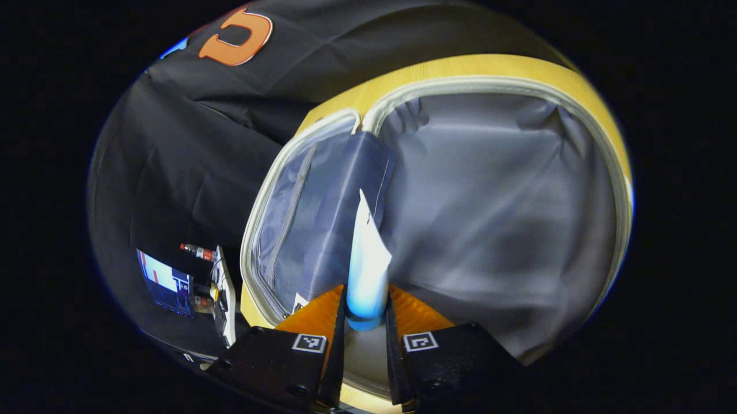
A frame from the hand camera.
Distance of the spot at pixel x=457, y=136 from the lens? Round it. ~15 cm
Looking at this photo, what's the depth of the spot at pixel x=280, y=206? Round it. ~23 cm
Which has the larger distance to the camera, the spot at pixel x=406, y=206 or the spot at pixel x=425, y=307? the spot at pixel x=406, y=206
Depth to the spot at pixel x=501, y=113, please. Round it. ~11 cm
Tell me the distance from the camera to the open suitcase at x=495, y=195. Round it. ~11 cm
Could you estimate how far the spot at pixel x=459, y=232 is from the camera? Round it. ~12 cm
